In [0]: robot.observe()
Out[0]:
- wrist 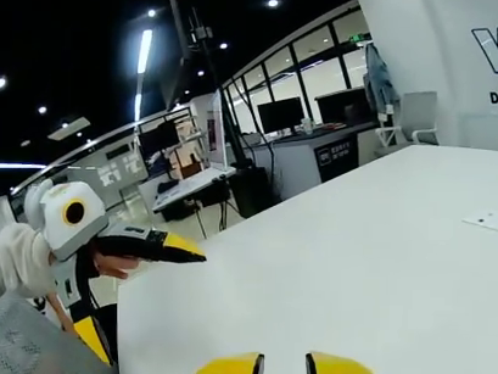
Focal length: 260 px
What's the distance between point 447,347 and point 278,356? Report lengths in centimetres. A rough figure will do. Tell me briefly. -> roughly 17 centimetres
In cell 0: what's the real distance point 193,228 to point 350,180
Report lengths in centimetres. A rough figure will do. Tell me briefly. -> 283 centimetres
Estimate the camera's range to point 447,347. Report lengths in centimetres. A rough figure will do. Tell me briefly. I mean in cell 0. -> 15 centimetres.
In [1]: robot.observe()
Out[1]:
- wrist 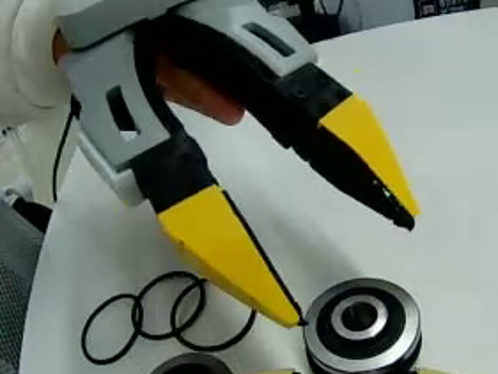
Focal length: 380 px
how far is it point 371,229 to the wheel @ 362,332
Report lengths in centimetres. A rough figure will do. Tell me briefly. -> They're about 8 centimetres apart.
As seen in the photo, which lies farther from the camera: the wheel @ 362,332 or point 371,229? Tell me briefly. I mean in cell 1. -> Looks like point 371,229.
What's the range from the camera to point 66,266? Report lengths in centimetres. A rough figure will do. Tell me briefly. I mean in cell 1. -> Depth: 24 centimetres.
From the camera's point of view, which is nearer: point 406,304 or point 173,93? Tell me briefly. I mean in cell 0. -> Should be point 406,304.
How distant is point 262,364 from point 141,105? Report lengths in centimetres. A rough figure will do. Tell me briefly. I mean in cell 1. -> approx 11 centimetres
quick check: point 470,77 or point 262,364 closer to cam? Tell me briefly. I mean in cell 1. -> Pretty sure it's point 262,364.
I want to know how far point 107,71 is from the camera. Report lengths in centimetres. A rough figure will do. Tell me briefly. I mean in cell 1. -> Somewhere near 13 centimetres.
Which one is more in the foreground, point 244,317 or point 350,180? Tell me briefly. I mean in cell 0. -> It looks like point 244,317 is nearer.
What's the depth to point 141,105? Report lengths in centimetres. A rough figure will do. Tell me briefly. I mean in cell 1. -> 12 centimetres from the camera.
